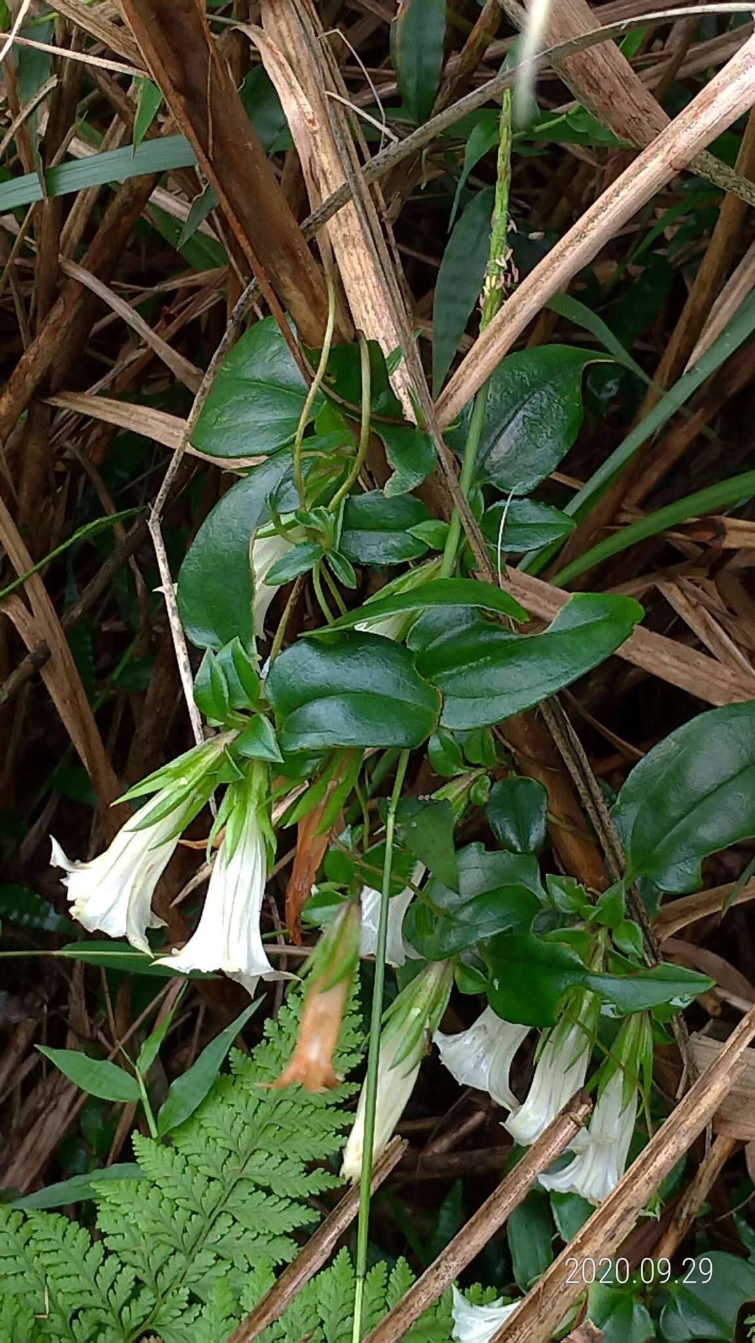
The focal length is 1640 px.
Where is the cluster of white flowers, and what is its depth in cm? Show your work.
Position in the image: (144, 863)
Edges: (52, 858), (262, 893)
Size in pixels = sqrt((262 - 52)^2 + (893 - 858)^2) = 213 px
Actual size ≈ 4.5 cm
Distance = focal length * actual size / size in pixels = 1640 * 4.5 / 213 = 34.6 cm
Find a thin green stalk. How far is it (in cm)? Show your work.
Position in the image: (485, 319)
Edges: (449, 576), (509, 89)
Size in pixels = sqrt((509 - 449)^2 + (576 - 89)^2) = 491 px
Actual size ≈ 10.4 cm
Distance = focal length * actual size / size in pixels = 1640 * 10.4 / 491 = 34.7 cm
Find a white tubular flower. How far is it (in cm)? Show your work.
Position in the image: (398, 1060)
Edges: (352, 1181), (441, 961)
Size in pixels = sqrt((441 - 352)^2 + (1181 - 961)^2) = 237 px
Actual size ≈ 5.5 cm
Distance = focal length * actual size / size in pixels = 1640 * 5.5 / 237 = 38.1 cm
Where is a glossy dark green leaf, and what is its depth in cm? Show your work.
Position in the image: (518, 660)
Edges: (434, 684), (641, 614)
Size in pixels = sqrt((641 - 434)^2 + (684 - 614)^2) = 219 px
Actual size ≈ 4.3 cm
Distance = focal length * actual size / size in pixels = 1640 * 4.3 / 219 = 32.2 cm
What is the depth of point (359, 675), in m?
0.32
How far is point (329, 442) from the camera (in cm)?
34.1
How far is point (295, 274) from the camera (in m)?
0.32
